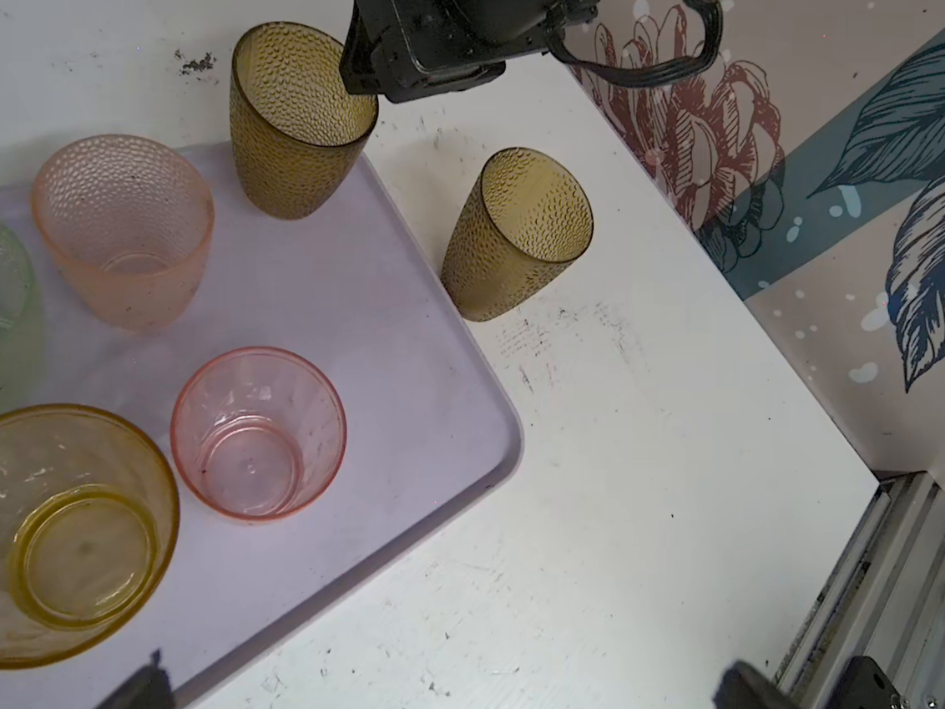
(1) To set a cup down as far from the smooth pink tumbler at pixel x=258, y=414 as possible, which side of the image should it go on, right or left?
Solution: right
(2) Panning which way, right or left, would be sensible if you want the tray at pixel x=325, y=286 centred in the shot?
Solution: left
